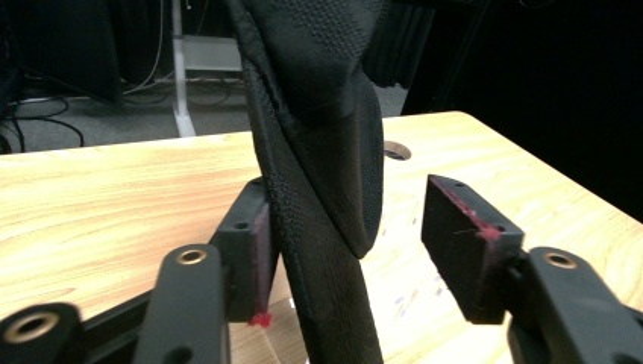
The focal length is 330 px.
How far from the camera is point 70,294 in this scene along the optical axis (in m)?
0.25

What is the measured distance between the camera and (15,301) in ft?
0.73

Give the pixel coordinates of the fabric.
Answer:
(319, 114)
